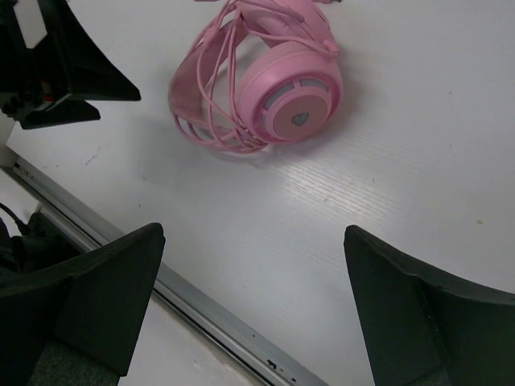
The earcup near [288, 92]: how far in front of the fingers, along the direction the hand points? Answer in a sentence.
Along where the gripper points, the separation between its tips and the earcup near [288, 92] is 0.158 meters.
